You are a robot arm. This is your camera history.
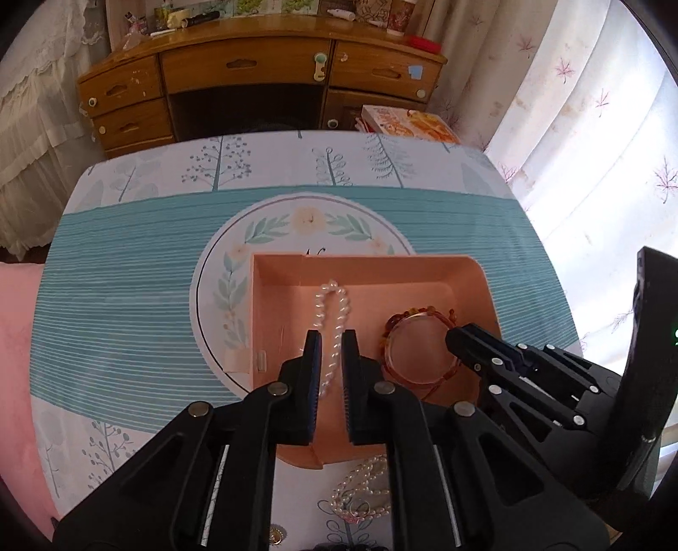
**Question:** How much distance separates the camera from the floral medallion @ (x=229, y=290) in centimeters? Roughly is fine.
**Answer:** Around 20 centimeters

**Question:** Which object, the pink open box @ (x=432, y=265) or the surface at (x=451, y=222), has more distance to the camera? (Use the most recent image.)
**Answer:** The surface at (x=451, y=222)

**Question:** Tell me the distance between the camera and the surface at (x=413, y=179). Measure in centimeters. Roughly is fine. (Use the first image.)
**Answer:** Around 30 centimeters

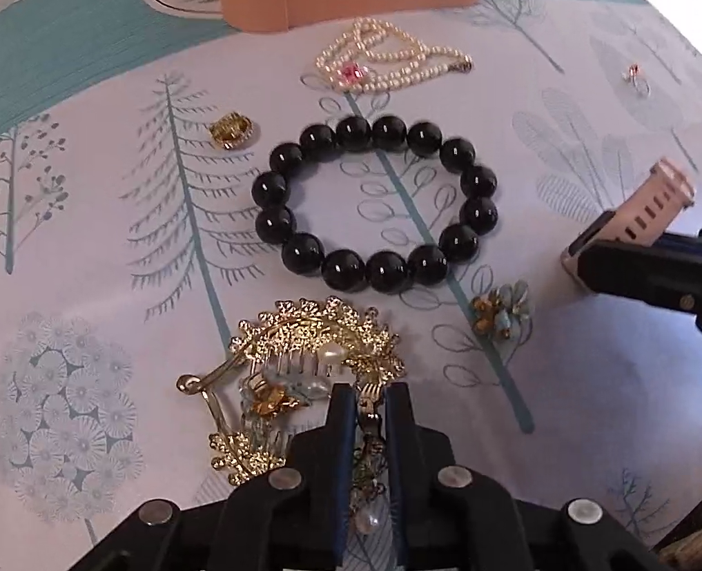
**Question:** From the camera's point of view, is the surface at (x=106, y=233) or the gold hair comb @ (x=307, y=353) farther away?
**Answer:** The surface at (x=106, y=233)

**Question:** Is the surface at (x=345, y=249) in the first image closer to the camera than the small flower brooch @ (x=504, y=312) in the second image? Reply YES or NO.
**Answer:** NO

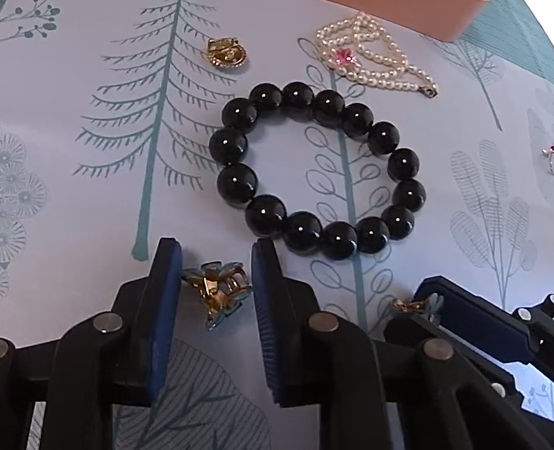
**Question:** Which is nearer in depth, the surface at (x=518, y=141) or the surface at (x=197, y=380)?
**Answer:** The surface at (x=197, y=380)

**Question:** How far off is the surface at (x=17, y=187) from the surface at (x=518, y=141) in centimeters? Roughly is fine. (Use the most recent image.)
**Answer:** Around 29 centimeters

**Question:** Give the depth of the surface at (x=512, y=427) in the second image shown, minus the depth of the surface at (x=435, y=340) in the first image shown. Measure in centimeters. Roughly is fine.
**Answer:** -5 centimeters

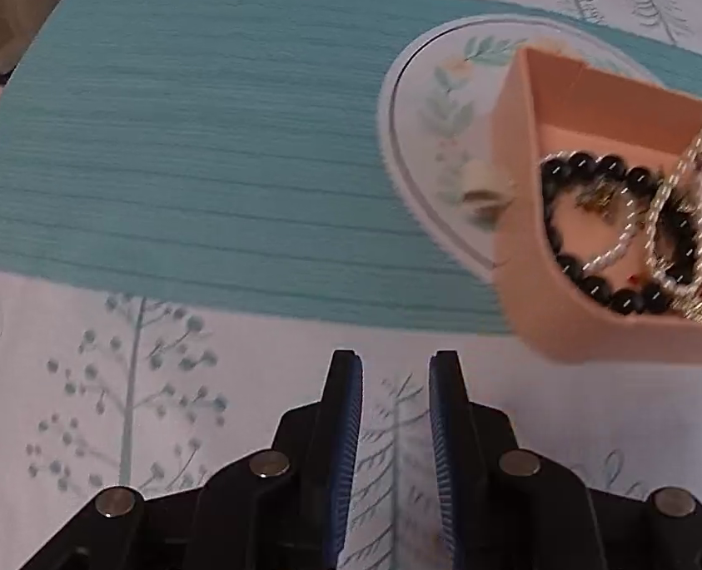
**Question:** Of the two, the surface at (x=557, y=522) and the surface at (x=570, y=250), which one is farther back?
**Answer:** The surface at (x=570, y=250)

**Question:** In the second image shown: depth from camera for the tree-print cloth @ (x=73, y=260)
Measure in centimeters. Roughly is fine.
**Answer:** Around 16 centimeters

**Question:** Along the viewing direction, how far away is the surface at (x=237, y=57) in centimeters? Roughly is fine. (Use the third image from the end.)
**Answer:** Around 20 centimeters

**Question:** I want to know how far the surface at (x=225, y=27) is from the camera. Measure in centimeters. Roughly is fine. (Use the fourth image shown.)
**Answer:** Around 27 centimeters

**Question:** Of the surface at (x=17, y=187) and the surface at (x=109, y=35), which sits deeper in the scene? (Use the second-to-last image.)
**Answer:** The surface at (x=109, y=35)

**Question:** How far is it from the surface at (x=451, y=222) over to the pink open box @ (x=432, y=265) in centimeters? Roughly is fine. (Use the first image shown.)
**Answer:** Around 11 centimeters

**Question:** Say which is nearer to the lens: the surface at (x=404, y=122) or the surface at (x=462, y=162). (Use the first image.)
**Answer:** The surface at (x=462, y=162)

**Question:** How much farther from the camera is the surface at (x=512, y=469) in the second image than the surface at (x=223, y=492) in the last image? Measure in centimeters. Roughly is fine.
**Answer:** 6 centimeters

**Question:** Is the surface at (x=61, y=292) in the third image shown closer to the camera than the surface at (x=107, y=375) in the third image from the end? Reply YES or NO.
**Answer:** YES

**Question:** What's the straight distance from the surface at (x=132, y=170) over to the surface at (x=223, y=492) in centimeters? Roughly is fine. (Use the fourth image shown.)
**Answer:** Around 19 centimeters

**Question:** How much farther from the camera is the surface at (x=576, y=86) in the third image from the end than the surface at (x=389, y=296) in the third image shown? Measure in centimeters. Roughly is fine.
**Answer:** 5 centimeters

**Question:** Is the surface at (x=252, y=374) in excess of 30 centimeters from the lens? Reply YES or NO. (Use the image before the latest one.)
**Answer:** NO

